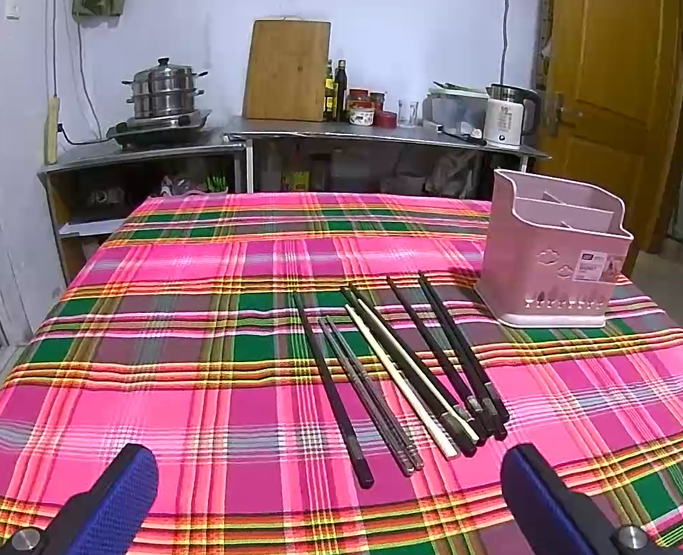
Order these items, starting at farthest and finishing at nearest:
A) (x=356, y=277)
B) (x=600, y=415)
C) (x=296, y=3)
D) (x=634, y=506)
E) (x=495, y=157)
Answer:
(x=495, y=157) → (x=296, y=3) → (x=356, y=277) → (x=600, y=415) → (x=634, y=506)

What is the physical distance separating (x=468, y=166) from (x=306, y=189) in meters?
0.714

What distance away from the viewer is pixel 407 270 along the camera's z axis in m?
0.505

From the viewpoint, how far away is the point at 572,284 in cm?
39.9

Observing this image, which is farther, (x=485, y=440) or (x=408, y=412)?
(x=408, y=412)

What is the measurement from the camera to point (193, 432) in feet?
0.877

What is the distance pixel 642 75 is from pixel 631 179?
52.5cm

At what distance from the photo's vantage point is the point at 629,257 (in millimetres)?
1928

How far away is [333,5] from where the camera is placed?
1548mm

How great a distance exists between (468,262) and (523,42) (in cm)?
176.0

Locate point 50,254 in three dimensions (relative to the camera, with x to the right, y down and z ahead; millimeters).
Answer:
(-1071, -114, 1315)

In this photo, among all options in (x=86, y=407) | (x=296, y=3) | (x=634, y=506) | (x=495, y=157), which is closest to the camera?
(x=634, y=506)

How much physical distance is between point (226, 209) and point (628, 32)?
189.7cm

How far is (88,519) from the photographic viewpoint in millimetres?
66

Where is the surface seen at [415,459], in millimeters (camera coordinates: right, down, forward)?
(49, 119, 259)

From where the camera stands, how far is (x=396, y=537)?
0.208 meters

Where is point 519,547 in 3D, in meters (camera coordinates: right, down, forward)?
(0.107, 0.154, 0.197)

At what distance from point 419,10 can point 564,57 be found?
2.125 feet

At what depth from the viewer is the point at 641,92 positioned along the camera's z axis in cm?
148.6

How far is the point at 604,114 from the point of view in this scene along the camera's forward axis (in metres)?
1.523

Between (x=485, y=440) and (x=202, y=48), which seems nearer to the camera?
(x=485, y=440)

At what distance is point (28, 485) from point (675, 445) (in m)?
0.504

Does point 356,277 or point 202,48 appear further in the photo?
point 202,48
